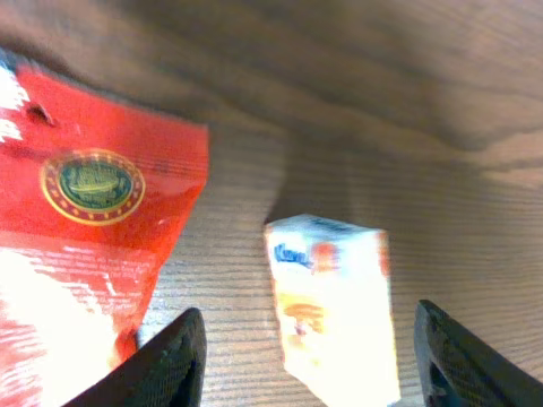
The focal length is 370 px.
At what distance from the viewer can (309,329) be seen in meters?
0.144

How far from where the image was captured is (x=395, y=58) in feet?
0.635

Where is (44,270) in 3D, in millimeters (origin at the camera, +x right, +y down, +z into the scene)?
(-66, 20, 112)

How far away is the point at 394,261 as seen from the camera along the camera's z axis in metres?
0.205

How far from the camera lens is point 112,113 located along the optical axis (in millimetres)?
134

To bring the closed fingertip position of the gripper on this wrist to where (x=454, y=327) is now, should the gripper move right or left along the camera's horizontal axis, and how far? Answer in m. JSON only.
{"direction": "right", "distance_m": 0.031}

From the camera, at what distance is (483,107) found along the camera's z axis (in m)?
0.222

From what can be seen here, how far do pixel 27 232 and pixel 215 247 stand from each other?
7.3 centimetres

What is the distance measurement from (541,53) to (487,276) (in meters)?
0.160

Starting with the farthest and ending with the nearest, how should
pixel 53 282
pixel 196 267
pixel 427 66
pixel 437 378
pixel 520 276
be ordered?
1. pixel 520 276
2. pixel 427 66
3. pixel 196 267
4. pixel 53 282
5. pixel 437 378

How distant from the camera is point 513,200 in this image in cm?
24.0

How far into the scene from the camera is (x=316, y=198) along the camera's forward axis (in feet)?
0.600

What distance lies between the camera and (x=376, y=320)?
0.131 metres

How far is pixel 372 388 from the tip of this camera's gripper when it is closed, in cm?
6.2

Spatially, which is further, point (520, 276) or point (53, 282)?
point (520, 276)

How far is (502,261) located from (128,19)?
0.857 ft

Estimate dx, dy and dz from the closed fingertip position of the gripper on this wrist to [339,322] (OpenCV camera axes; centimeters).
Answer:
(1.7, 0.8, 3.6)

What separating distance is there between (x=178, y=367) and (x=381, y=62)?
17.5 cm

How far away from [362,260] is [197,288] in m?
0.077

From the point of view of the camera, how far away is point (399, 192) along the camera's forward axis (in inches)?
7.97

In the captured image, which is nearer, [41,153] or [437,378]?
[437,378]

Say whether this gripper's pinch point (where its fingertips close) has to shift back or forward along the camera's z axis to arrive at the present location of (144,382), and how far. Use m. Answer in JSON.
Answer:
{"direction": "back", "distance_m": 0.033}

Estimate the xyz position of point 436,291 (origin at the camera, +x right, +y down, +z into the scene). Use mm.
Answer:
(102, 55, 220)

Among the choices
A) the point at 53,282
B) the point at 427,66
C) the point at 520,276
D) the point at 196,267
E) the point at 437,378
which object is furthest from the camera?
the point at 520,276

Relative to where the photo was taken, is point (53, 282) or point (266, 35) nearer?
point (53, 282)

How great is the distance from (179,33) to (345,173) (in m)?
0.100

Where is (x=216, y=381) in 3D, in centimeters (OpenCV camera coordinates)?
(-2.5, 8.2, 17.2)
